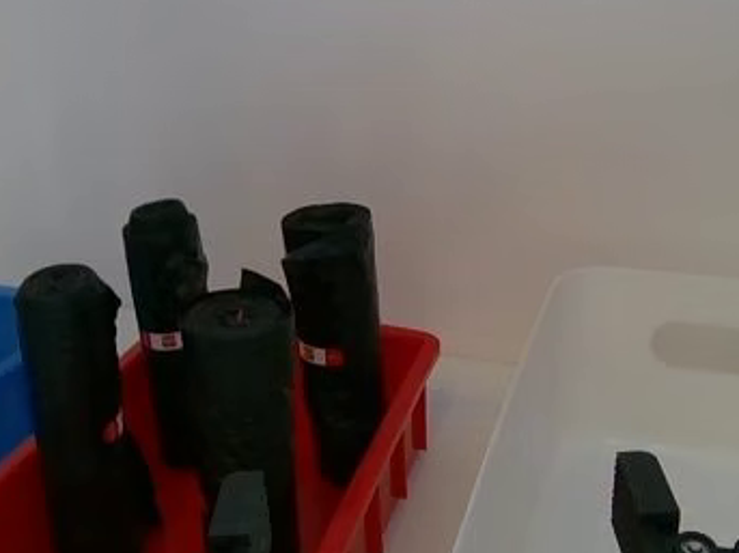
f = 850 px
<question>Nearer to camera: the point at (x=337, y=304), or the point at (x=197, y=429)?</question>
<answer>the point at (x=197, y=429)</answer>
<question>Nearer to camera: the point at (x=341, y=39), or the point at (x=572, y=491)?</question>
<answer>the point at (x=572, y=491)</answer>
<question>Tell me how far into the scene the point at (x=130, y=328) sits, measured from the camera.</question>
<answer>26.1in</answer>
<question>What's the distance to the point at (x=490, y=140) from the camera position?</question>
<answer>21.4in</answer>
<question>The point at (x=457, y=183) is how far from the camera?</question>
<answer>22.2in</answer>
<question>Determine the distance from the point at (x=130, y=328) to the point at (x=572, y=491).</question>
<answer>14.1in</answer>
